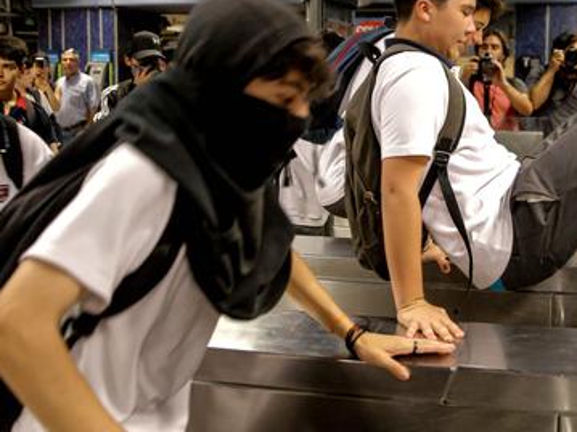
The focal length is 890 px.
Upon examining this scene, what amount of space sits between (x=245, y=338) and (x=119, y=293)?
0.71 meters

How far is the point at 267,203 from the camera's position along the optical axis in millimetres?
1230

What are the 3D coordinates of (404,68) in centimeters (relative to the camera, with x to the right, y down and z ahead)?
(28, -36, 217)

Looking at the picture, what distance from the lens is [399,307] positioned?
2026mm

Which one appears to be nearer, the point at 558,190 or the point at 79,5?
the point at 558,190

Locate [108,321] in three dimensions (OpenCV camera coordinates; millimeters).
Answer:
(-215, 127, 1072)

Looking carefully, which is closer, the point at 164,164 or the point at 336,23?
the point at 164,164

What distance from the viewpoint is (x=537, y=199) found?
226 cm

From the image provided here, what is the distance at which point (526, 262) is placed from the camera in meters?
2.33

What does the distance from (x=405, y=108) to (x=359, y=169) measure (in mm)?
252

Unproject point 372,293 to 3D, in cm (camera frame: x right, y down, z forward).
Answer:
(26, 24, 276)

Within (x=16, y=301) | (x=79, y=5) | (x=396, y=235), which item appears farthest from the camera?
(x=79, y=5)

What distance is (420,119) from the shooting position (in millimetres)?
2100

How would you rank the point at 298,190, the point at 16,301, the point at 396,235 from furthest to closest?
the point at 298,190, the point at 396,235, the point at 16,301

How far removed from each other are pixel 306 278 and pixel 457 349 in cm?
36

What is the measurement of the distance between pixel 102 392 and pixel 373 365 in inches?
24.0

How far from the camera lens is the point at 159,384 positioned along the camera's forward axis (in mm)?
1174

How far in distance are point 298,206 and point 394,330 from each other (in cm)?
196

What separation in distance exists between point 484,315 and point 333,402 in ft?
3.79

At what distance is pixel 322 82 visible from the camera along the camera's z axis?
114 cm

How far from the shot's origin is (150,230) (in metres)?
1.00

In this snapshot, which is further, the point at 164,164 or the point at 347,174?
the point at 347,174

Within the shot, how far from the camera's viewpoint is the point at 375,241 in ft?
7.76
